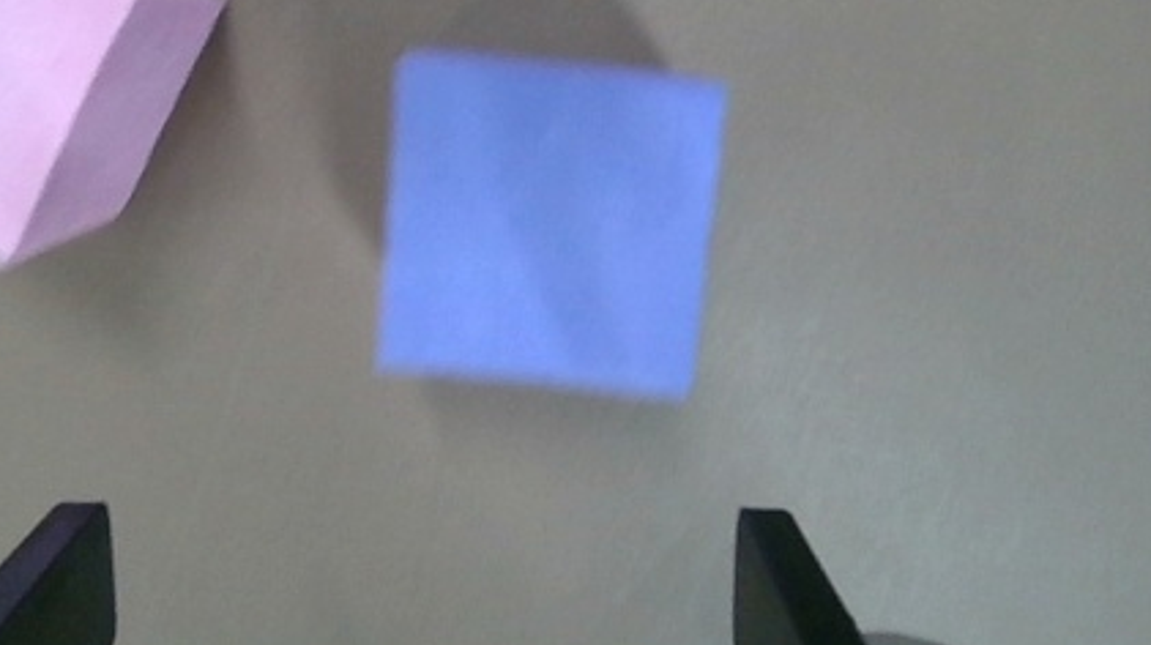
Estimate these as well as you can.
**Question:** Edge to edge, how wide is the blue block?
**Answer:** approximately 5.8 centimetres

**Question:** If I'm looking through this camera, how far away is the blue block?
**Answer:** approximately 19.0 centimetres

